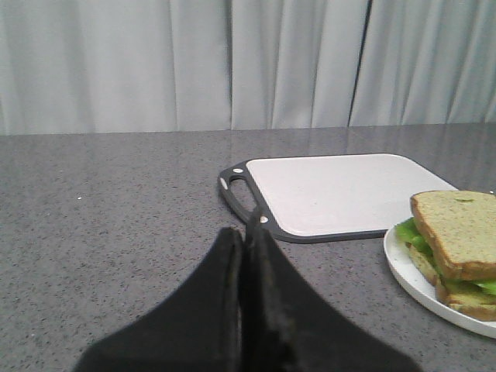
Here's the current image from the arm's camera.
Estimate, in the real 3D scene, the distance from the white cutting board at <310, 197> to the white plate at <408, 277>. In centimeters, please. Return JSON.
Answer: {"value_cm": 17.9}
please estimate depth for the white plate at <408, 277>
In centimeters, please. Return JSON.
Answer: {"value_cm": 39.1}
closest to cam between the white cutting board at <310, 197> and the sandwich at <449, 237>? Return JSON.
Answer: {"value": "sandwich"}
